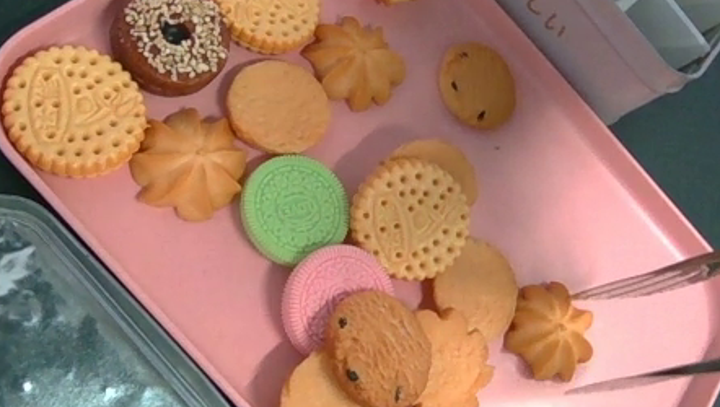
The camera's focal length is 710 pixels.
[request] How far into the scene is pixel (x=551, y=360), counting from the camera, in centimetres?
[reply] ~29.7 cm.
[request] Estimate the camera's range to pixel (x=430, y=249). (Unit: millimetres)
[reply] ~280 mm.
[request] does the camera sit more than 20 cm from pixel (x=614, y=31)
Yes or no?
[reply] Yes.
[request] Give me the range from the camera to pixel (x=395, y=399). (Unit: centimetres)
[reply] ~24.8 cm.
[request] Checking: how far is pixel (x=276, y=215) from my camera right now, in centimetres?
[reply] ~26.6 cm.
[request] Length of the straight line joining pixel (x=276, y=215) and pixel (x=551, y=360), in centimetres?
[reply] ~12.9 cm.
